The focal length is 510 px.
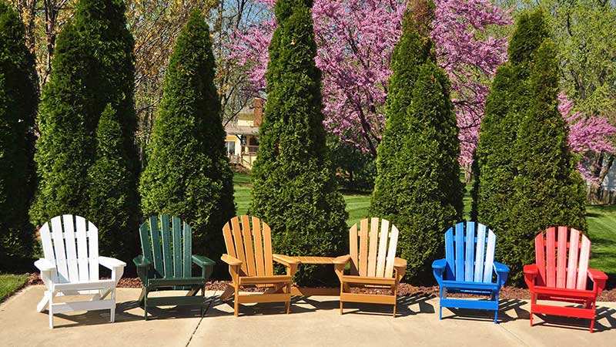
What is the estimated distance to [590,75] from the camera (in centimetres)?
1797

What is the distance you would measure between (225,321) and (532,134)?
4.08m

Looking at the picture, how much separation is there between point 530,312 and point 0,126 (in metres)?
5.99

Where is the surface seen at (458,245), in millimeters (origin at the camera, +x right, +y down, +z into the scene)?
(1582, 756, 5312)

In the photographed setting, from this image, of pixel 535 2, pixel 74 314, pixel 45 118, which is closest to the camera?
pixel 74 314

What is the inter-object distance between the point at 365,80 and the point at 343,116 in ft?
3.51

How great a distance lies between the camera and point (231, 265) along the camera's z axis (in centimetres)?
480

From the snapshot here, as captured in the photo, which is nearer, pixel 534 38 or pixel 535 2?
pixel 534 38

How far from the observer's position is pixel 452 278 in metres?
5.27

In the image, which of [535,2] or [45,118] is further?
[535,2]

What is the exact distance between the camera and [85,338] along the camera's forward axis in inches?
159

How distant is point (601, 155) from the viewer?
20.4 metres

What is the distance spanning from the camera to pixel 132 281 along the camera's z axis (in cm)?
585

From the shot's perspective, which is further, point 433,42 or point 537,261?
point 433,42

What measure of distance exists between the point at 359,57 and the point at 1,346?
7.01 meters

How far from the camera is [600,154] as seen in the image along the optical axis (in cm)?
2006

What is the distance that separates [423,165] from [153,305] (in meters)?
3.35

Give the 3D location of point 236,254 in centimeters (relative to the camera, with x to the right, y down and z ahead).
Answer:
(-75, 85, 529)

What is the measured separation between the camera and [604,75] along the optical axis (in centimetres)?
1853

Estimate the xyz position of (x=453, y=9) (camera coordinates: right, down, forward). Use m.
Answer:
(2.51, -2.83, 8.74)

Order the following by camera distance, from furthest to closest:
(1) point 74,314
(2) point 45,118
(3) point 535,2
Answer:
(3) point 535,2 → (2) point 45,118 → (1) point 74,314

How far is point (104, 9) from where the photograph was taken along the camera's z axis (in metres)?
5.98

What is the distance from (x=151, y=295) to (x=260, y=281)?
1.37m
